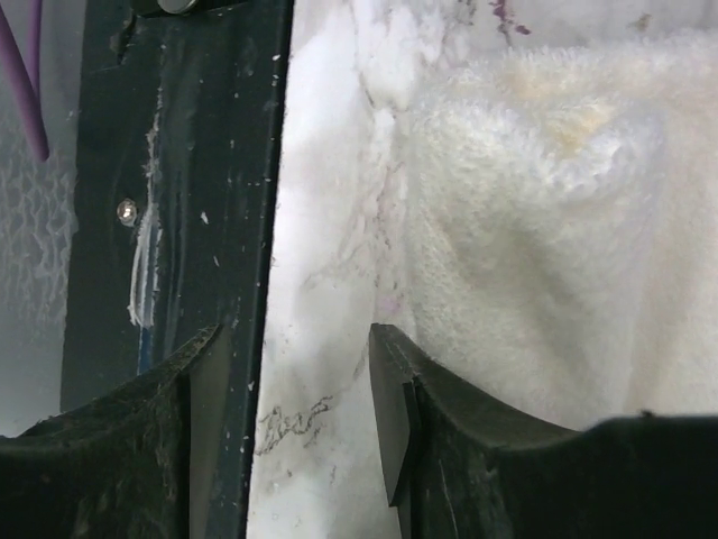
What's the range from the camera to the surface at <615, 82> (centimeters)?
12.6 cm

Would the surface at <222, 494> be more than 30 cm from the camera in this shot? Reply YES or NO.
NO

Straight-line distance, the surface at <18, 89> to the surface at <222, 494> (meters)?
0.233 m

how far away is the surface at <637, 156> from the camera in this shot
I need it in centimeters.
12.0 cm

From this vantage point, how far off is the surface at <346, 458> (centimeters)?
16.1 cm

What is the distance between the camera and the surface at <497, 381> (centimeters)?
13.9 cm

